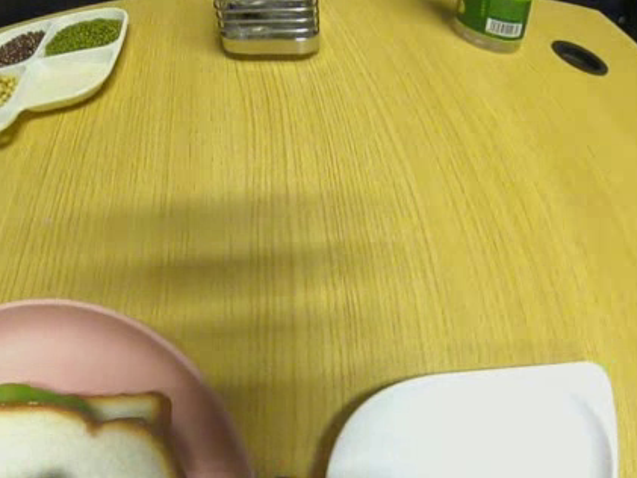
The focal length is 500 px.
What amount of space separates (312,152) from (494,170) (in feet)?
0.369

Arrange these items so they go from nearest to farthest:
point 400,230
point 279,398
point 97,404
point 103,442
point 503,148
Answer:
point 103,442 → point 97,404 → point 279,398 → point 400,230 → point 503,148

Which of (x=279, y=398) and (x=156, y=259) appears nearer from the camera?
(x=279, y=398)

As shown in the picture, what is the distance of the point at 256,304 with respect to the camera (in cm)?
23.5

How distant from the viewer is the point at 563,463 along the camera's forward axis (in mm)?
186

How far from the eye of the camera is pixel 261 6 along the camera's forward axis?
0.324 meters

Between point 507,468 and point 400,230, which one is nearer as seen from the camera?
point 507,468

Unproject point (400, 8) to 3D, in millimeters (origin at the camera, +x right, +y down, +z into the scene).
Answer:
(92, -241, 411)

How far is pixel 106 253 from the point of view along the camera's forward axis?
0.251 meters

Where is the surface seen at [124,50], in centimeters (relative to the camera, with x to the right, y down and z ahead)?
(-15.0, -19.0, 37.4)

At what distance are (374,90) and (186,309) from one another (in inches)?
8.49

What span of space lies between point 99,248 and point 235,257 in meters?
0.077

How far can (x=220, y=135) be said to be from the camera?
0.305 metres

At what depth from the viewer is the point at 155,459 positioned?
0.507ft

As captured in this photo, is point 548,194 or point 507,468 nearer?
point 507,468

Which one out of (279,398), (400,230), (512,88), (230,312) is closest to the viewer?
(279,398)

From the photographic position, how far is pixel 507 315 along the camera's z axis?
235 millimetres

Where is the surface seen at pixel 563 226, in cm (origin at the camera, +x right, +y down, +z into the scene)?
(14.7, -1.3, 26.9)

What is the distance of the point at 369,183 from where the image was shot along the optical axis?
282mm

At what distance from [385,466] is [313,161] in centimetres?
19.3

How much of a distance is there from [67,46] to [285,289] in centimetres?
31.8

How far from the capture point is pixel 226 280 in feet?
0.795
